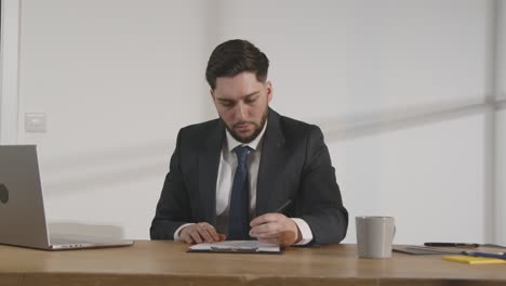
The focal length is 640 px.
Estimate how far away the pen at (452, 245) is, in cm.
165.0
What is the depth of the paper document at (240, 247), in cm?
144.0
